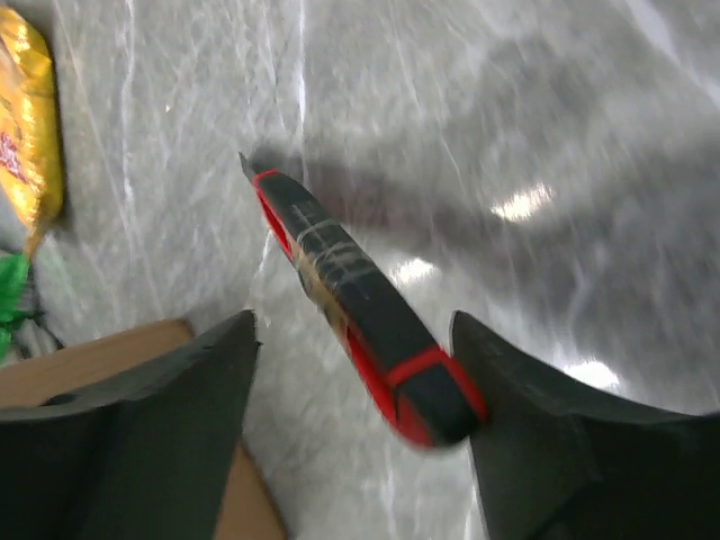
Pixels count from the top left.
[request] I need to know: is pixel (269, 245) over 0.4 m from the camera? Answer yes or no.
[reply] No
[request] What distance is pixel (646, 321) from the camera at? (Unit: m) No need to be exact.
[reply] 0.13 m
[request] what depth is pixel (281, 493) at
(Unit: m) No need to be exact.
[reply] 0.30 m
[request] distance from camera to pixel (93, 312)? (Unit: m) No need to be exact.
[reply] 0.49 m
